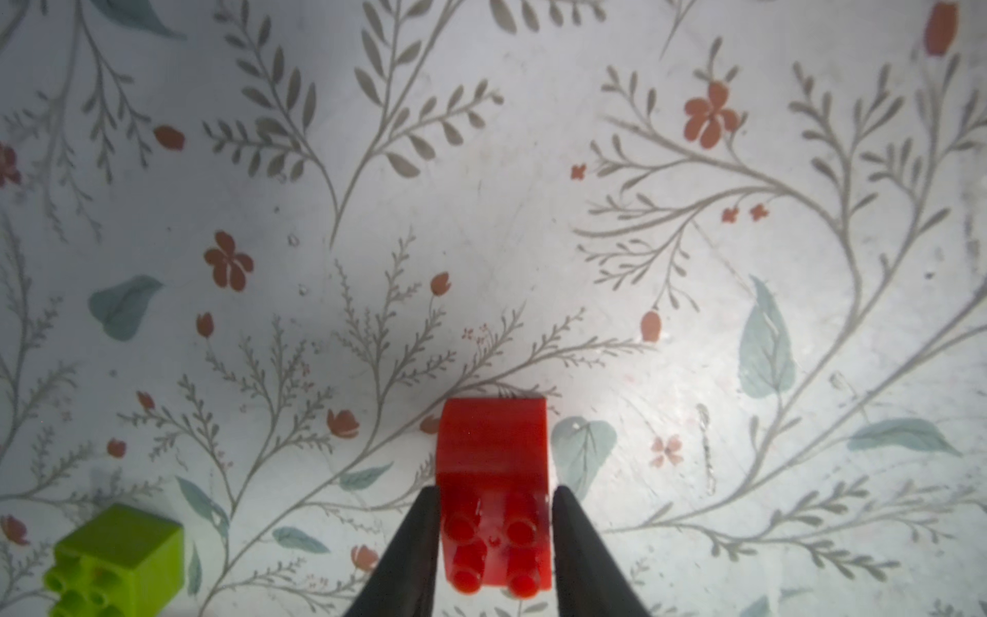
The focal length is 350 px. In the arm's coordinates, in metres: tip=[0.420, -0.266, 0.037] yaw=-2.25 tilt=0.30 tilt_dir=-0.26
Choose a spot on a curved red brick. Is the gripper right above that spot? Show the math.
Curved red brick: at (491, 443)
Spot straight below the gripper: (492, 503)
Offset right in the picture ≈ 0.000 m
Offset up in the picture ≈ 0.016 m
Picture right, in the arm's axes = (cos(yaw), sin(yaw)) = (cos(-2.25), sin(-2.25)) = (-0.628, -0.778)
Picture up, in the arm's axes = (-sin(yaw), cos(yaw)) = (0.778, -0.628)
Move = offset right * picture right + offset up * picture up = 0.000 * (-0.628, -0.778) + 0.016 * (0.778, -0.628) = (0.012, -0.010) m
Goal = tip + move = (0.420, -0.266) + (0.012, -0.010) = (0.432, -0.276) m
Distance to move = sqrt(0.012^2 + (-0.010)^2) = 0.016 m
Lined up (within 0.02 m)? 0.016 < 0.02, so yes
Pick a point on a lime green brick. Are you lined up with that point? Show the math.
Lime green brick: at (114, 561)
Spot straight below the gripper: (492, 503)
Offset right in the picture ≈ -0.139 m
Offset up in the picture ≈ -0.040 m
Picture right, in the arm's axes = (cos(yaw), sin(yaw)) = (cos(-2.25), sin(-2.25)) = (-0.628, -0.778)
Picture up, in the arm's axes = (-sin(yaw), cos(yaw)) = (0.778, -0.628)
Move = offset right * picture right + offset up * picture up = -0.139 * (-0.628, -0.778) + (-0.040) * (0.778, -0.628) = (0.056, 0.133) m
Goal = tip + move = (0.420, -0.266) + (0.056, 0.133) = (0.476, -0.133) m
Distance to move = sqrt(0.056^2 + 0.133^2) = 0.144 m
Lined up (within 0.02 m)? 0.144 >= 0.02, so no
